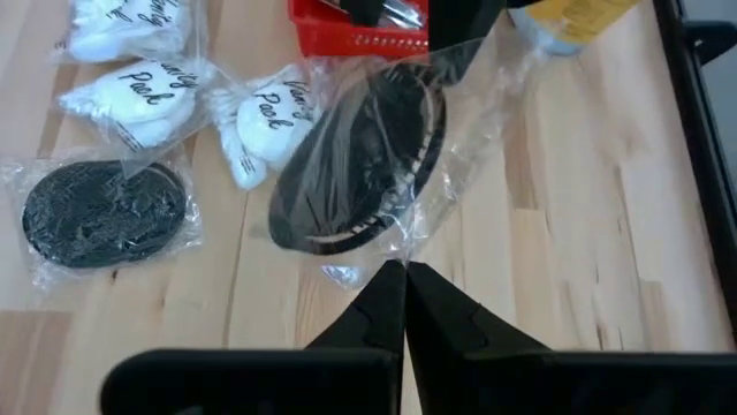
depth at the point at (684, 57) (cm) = 42.3
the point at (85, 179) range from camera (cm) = 24.9
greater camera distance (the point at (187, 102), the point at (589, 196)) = point at (589, 196)
